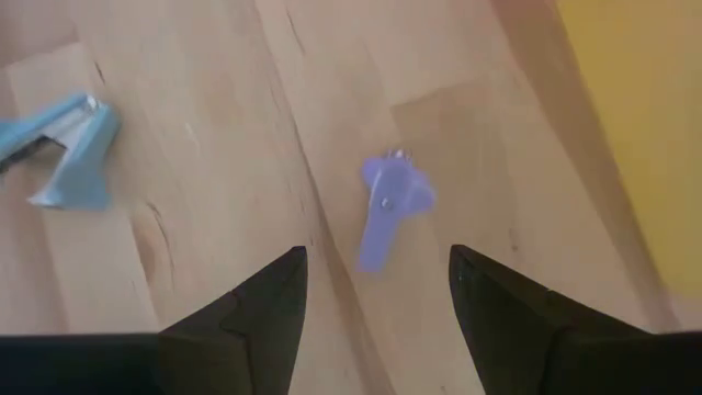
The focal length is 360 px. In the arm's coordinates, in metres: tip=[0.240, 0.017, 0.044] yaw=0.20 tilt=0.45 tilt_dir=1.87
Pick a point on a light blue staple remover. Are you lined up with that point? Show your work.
Light blue staple remover: at (77, 125)
Where the gripper would land: (376, 250)
Offset right in the image ≈ -0.138 m
Offset up in the image ≈ 0.056 m
Image right, in the arm's axes = (cos(yaw), sin(yaw)) = (cos(0.20), sin(0.20)) = (0.980, 0.199)
Image up, in the arm's axes = (-sin(yaw), cos(yaw)) = (-0.199, 0.980)
Move = offset right × image right + offset up × image up = -0.138 × (0.980, 0.199) + 0.056 × (-0.199, 0.980) = (-0.146, 0.027) m
New position = tip + move = (0.240, 0.017) + (-0.146, 0.027) = (0.094, 0.044) m
Length of the move = √((-0.146)² + 0.027²) = 0.148 m
Lined up (within 0.02 m)? 0.148 ≥ 0.02, so no
